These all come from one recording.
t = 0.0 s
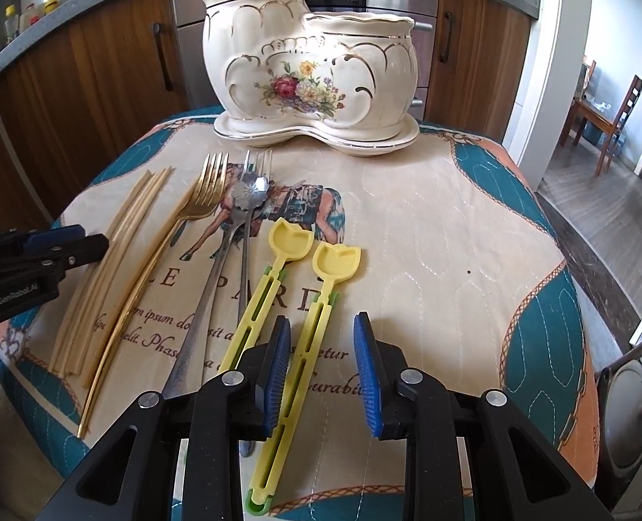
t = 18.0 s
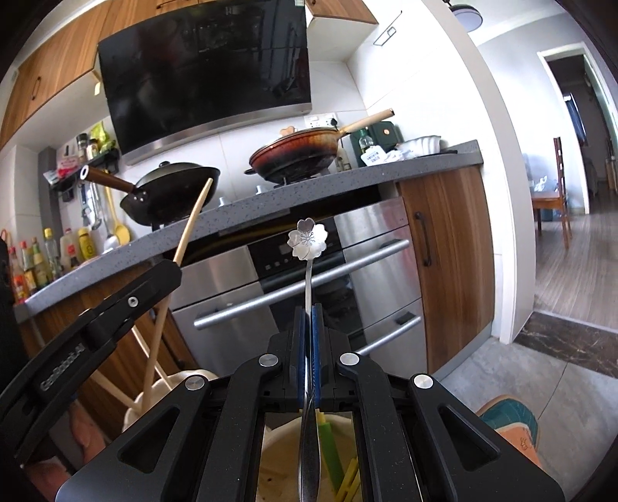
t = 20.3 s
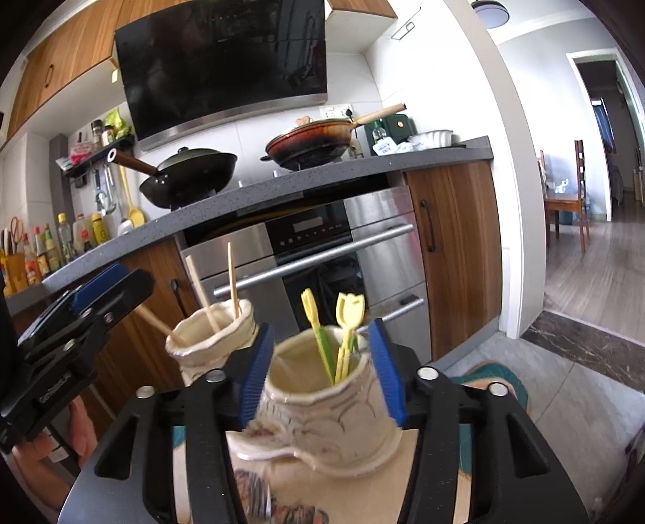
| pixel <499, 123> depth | 593 mm |
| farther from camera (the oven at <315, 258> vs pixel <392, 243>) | pixel <392, 243> |
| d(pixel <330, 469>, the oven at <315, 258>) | 422 mm |
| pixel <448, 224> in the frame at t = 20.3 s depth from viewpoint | 696 mm |
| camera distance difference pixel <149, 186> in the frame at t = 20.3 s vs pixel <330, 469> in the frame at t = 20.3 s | 434 mm |
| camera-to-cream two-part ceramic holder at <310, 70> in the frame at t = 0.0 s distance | 166 mm |
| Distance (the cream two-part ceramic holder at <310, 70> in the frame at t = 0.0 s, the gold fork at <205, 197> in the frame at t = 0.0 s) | 120 mm |
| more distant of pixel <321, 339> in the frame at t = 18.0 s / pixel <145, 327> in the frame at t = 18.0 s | pixel <145, 327> in the frame at t = 18.0 s |
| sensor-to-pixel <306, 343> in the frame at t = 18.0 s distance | 101 mm |
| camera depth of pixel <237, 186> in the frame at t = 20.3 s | 1014 mm |
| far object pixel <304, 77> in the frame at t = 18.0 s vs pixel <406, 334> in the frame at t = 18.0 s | pixel <304, 77> in the frame at t = 18.0 s |
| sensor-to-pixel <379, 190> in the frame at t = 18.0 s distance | 645 mm |
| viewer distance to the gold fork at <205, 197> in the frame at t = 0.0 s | 197 mm |
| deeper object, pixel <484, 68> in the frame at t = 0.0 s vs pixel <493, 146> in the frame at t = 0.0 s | pixel <484, 68> in the frame at t = 0.0 s |
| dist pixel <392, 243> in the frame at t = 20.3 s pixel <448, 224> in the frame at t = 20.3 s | 228 mm |
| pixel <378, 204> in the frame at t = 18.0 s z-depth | 541 mm |
